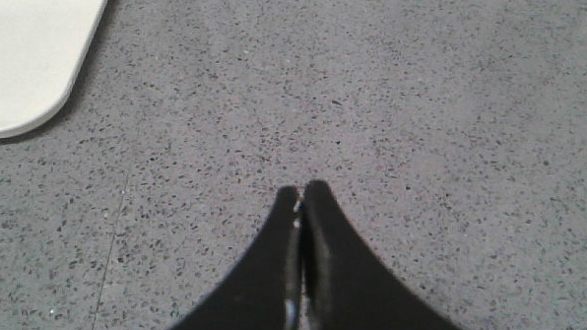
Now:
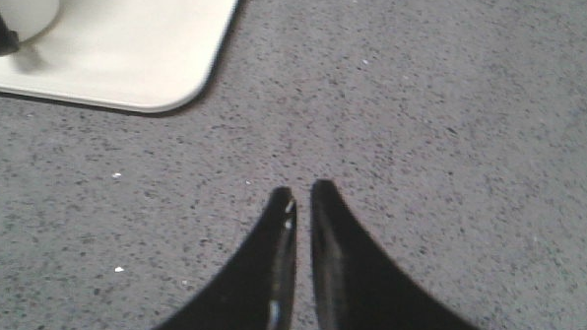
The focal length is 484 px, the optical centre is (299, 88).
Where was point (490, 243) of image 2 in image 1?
[382, 203]
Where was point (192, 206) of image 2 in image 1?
[58, 228]
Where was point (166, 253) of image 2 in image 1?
[30, 284]
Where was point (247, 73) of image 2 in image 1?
[118, 81]
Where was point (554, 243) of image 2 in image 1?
[443, 189]
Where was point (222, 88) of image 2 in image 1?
[89, 100]
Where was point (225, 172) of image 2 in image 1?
[96, 186]
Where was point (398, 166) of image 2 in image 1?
[285, 146]
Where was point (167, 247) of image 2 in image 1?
[31, 278]
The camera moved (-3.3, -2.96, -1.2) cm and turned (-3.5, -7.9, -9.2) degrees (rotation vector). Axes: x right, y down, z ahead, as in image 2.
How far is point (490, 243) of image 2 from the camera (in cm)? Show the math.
Same point in image 1: (382, 203)
Lens distortion: small
Without the rotation = (382, 203) rotated by (3.5, 7.9, 9.2) degrees = (433, 193)
Shift in x = 433 - 490 = -57 px
Pixels from centre = 433 - 299 = 134 px
Depth = (focal length * move right - pixels from centre * move ahead) / shift = (484 * (-3.3) - 134 * (-1.2)) / (-57) = (-1597.2 - (-160.8)) / (-57) = -1436.4 / (-57) = 25.2 cm
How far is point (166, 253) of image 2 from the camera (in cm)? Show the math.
Same point in image 1: (30, 284)
Lens distortion: small
Without the rotation = (30, 284) rotated by (3.5, 7.9, 9.2) degrees = (93, 203)
Shift in x = 93 - 166 = -73 px
Pixels from centre = 93 - 299 = -206 px
Depth = (focal length * move right - pixels from centre * move ahead) / shift = (484 * (-3.3) - (-206) * (-1.2)) / (-73) = (-1597.2 - 247.2) / (-73) = -1844.4 / (-73) = 25.3 cm
